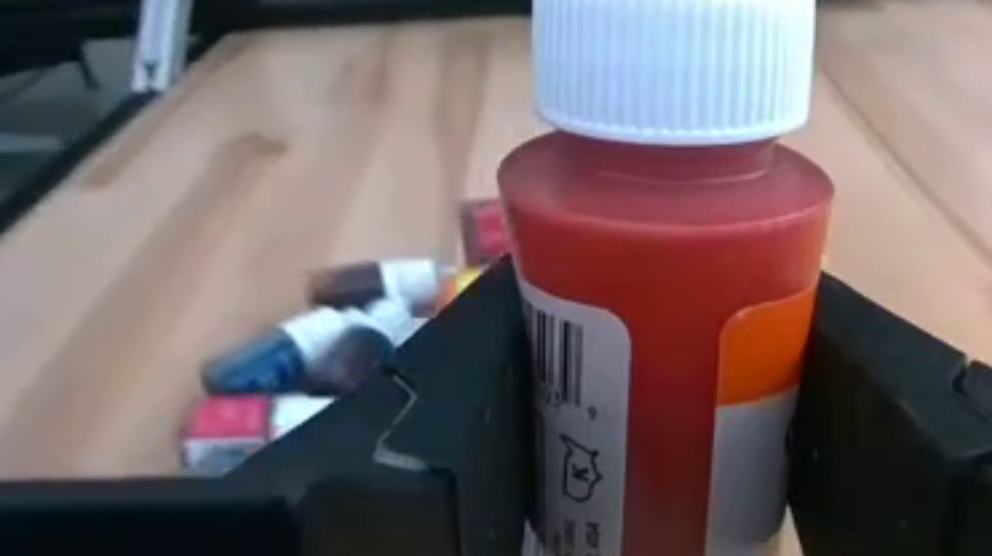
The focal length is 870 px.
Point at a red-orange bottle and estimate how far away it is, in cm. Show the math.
Position in the image: (667, 207)
Edges: (506, 157), (803, 157)
Apparent span = 803 - 506 = 297 px
Actual span ≈ 2.9 cm
Depth = focal length * actual span / apparent span = 870 * 2.9 / 297 = 8.5 cm
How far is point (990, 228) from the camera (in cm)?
31.7
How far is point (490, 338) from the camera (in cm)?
8.1
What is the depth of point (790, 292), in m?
0.08
